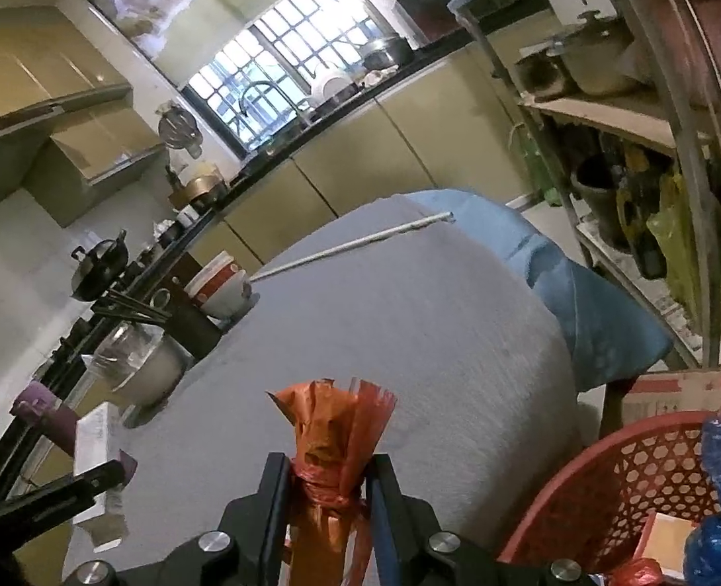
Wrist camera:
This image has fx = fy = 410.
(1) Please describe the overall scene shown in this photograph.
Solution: The photograph shows a tilted view of a kitchen, with a cloth-covered table in the middle and cabinets, a counter and a barred window behind it. Bowls and other kitchen items stand along one side of the table, while a shelving rack and a perforated basket are on the right. In the foreground, dark gripper jaws are positioned around a tied orange item.
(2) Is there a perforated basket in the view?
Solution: Yes, a perforated basket is visible.
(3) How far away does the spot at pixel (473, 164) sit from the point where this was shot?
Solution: About 1610 mm.
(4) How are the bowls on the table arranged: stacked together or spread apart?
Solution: Stacked together.
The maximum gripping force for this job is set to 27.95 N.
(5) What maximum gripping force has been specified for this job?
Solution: The specified maximum gripping force is 27.95 N.
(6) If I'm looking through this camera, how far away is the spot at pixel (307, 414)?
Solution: It's roughly 105 mm from the lens.
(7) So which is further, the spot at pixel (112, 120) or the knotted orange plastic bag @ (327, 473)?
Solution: The spot at pixel (112, 120) is further away.
